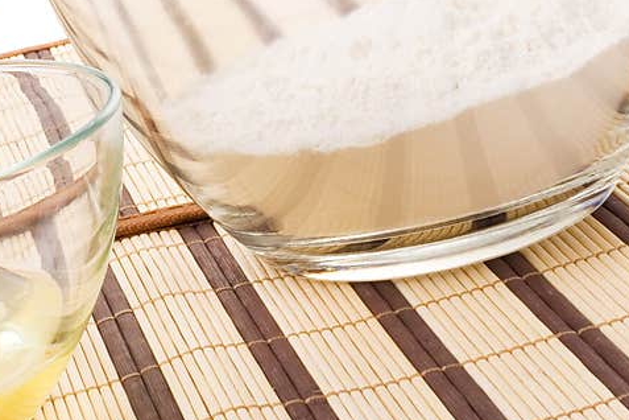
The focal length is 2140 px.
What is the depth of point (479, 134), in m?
0.688
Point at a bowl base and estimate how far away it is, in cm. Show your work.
Pixel: (438, 250)
Edges: (253, 252), (607, 197)
Apparent size = √((607 − 253)² + (252 − 197)²) = 358 px
Real size ≈ 12.2 cm
Distance = focal length × real size ÷ apparent size = 2140 × 12.2 ÷ 358 = 72.9 cm
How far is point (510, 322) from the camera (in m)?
0.709
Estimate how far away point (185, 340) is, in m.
0.738
